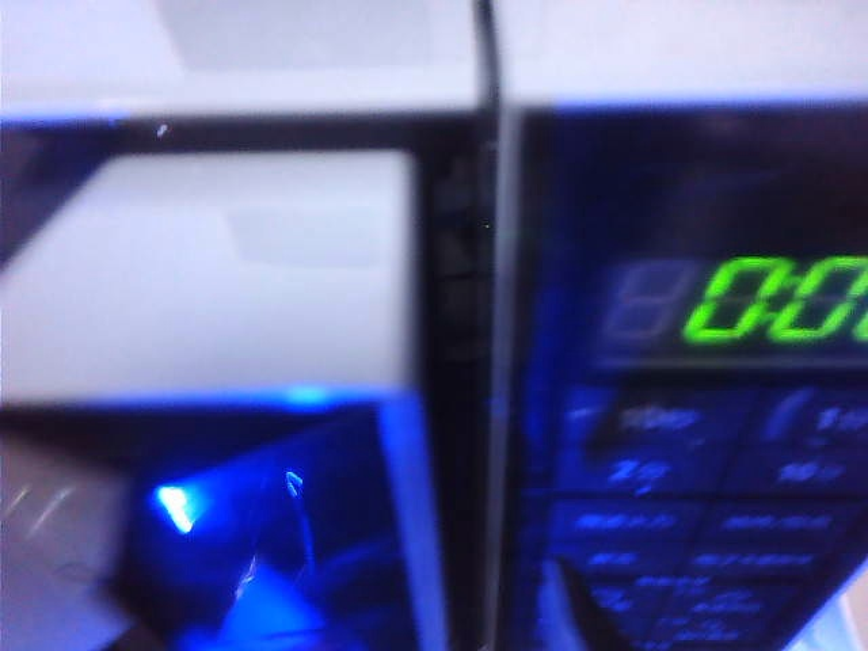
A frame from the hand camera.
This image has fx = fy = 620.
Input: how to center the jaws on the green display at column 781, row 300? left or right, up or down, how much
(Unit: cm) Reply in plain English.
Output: The lateral and vertical move bringing the gripper in line with the green display at column 781, row 300 is 5.2 cm right and 4.3 cm up.
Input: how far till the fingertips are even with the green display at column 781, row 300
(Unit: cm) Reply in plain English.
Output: Ignoring sideways offset, the green display at column 781, row 300 is ahead of the fingertips along the tool axis by 0.7 cm.
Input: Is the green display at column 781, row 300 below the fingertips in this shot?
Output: No.
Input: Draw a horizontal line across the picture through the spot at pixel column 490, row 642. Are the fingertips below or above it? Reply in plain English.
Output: In the picture, the fingertips are above the spot at pixel column 490, row 642.
